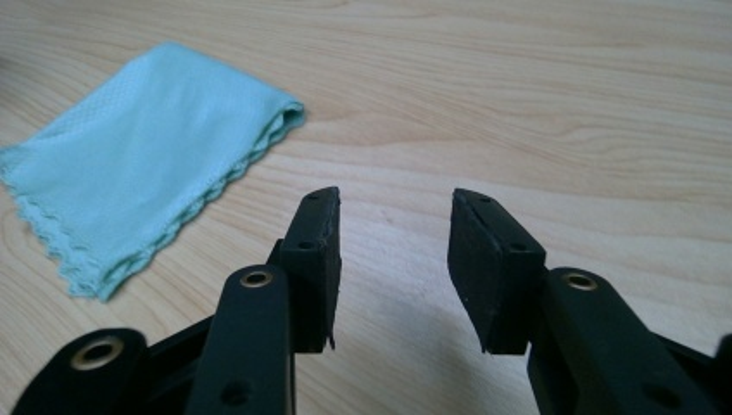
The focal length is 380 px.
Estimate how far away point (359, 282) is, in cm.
13.5
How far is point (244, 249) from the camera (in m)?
0.151
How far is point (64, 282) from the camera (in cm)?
15.4
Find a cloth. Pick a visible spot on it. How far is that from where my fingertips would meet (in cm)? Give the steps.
Where the fingertips would meet: at (395, 229), depth ≈ 11.2 cm
Cloth: at (147, 156), depth ≈ 19.1 cm
Forward = object depth - fingertip depth = 19.1 - 11.2 = 7.9 cm
Right of the fingertips ≈ -12.0 cm
Down from the fingertips ≈ -3.2 cm
Total distance = √(forward² + right² + down²) = √(7.9² + (-12.0)² + (-3.2)²) = 14.7 cm
